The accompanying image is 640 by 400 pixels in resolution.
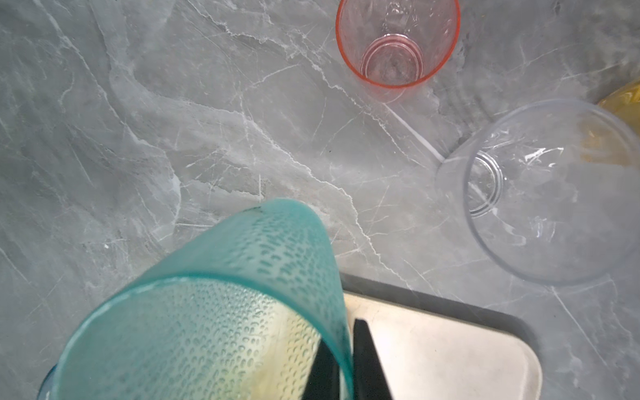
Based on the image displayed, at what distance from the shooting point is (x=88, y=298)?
0.362 metres

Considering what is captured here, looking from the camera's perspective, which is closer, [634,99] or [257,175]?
[634,99]

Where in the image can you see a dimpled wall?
(206,314)

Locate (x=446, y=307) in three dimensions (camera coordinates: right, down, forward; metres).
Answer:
(0.126, 0.099, 0.269)

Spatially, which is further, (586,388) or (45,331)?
(45,331)

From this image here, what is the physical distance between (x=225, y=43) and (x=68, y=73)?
202 millimetres

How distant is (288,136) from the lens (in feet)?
0.958

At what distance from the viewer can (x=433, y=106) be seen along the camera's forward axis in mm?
257

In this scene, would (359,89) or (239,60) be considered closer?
(359,89)

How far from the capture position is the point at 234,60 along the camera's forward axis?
299 millimetres

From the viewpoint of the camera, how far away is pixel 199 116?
0.313m

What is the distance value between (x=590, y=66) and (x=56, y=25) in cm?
58.3

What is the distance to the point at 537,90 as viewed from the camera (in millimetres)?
235

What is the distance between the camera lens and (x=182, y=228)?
0.328 meters

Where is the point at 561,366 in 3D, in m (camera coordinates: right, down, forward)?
(0.228, 0.147, 0.250)

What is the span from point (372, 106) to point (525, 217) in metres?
0.177

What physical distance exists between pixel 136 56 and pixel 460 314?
440mm

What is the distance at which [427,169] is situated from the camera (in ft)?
0.863
